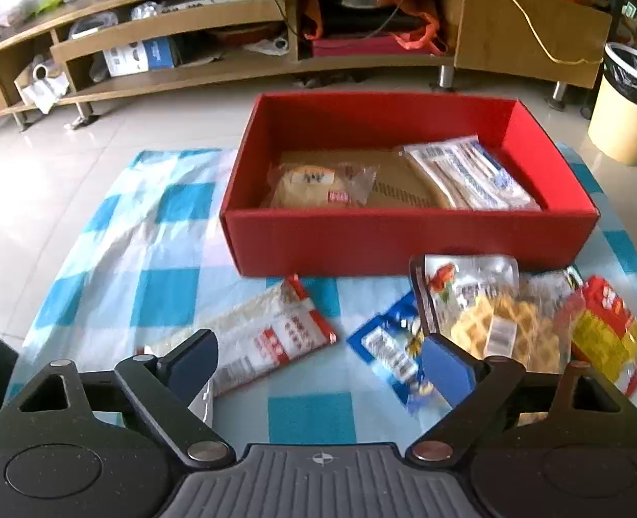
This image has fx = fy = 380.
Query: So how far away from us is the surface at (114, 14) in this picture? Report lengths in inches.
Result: Depth: 29.9 inches.
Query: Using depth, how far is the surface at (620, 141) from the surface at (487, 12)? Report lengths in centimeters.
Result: That's roughly 49.5 centimeters.
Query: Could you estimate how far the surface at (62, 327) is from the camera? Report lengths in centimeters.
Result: I'd say 26.6 centimeters.
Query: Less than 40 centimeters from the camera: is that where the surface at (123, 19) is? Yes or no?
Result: no
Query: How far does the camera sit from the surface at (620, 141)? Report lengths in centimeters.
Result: Roughly 74.8 centimeters.
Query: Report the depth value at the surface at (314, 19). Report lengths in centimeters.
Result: Depth: 78.1 centimeters.
